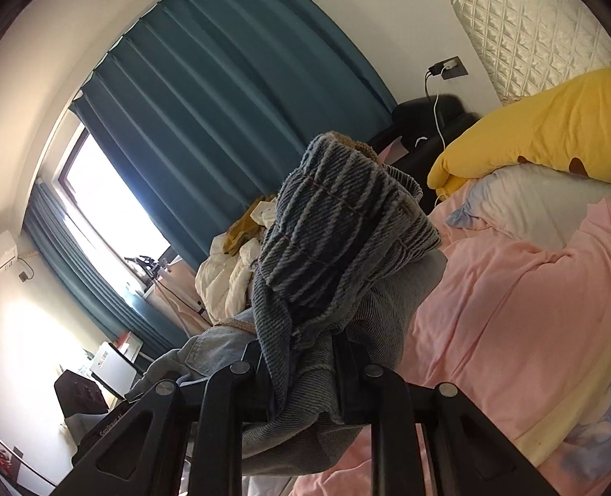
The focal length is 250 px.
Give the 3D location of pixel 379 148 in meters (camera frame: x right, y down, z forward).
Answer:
(0.445, -0.604, 1.377)

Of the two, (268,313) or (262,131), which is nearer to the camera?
(268,313)

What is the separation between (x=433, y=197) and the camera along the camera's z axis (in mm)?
846

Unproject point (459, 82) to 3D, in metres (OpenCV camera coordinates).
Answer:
(0.637, -0.693, 0.721)

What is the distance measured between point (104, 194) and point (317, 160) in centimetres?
215.8

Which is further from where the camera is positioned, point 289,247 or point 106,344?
point 106,344

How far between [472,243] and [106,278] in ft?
7.324

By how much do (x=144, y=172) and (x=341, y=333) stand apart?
1.695m

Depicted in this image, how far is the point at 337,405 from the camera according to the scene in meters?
0.071

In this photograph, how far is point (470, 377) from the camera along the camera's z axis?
8.51 inches

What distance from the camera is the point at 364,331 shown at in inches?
4.28

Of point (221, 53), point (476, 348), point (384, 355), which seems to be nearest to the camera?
point (384, 355)

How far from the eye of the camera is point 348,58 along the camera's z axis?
1211mm

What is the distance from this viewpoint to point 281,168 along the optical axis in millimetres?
1461

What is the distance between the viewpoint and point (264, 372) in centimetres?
8.0

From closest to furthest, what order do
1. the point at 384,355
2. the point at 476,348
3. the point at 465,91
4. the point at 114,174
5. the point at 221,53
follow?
1. the point at 384,355
2. the point at 476,348
3. the point at 465,91
4. the point at 221,53
5. the point at 114,174

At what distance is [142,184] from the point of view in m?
1.352

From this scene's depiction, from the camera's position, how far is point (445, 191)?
2.425 ft

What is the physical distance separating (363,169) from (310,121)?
147.6 cm

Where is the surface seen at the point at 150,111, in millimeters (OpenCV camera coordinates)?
(-972, -876, 1181)

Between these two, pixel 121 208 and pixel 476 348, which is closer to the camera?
pixel 476 348

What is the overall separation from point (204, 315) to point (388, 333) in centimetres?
164.2
